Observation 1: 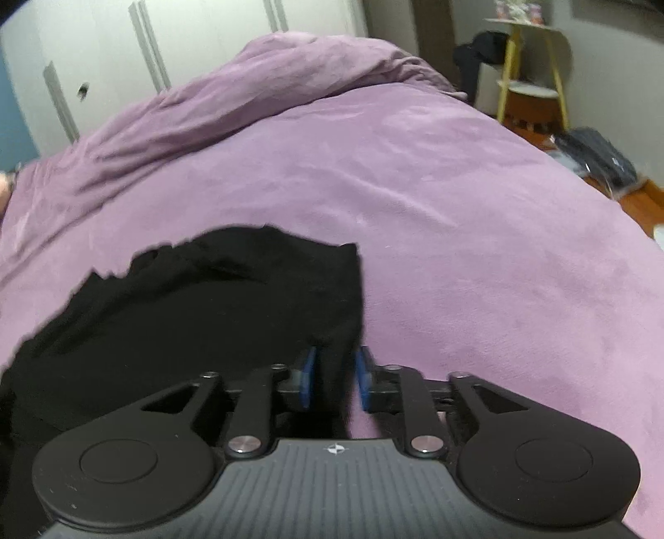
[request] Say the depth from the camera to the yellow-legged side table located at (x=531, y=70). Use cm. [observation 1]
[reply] It's about 132.3 cm away.
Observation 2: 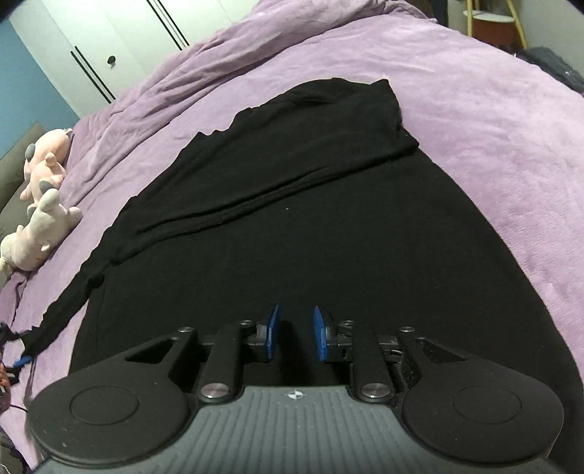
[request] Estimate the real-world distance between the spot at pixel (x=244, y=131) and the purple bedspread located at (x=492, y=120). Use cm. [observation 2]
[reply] 31.2 cm or so.
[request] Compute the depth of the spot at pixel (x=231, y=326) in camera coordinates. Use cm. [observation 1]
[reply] About 19.2 cm from the camera.
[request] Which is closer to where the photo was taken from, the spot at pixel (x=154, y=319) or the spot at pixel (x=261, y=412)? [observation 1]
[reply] The spot at pixel (x=261, y=412) is in front.
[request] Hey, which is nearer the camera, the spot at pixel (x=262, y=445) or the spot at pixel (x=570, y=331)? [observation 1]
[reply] the spot at pixel (x=262, y=445)
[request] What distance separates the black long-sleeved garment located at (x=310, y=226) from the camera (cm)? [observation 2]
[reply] Maybe 20.3 cm.
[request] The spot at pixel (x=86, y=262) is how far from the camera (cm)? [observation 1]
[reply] 35.8 cm or so.
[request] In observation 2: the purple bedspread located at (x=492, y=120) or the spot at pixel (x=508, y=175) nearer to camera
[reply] The spot at pixel (x=508, y=175) is the nearer one.
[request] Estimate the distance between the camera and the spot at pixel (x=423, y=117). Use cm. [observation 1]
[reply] 40.5 cm from the camera.
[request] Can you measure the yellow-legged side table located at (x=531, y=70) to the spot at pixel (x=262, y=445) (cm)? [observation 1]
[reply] About 225.1 cm.
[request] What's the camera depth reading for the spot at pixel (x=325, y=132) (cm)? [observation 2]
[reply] The camera is 26.9 cm from the spot at pixel (x=325, y=132).
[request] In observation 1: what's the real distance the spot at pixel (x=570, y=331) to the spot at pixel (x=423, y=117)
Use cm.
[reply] My estimate is 38.1 cm.
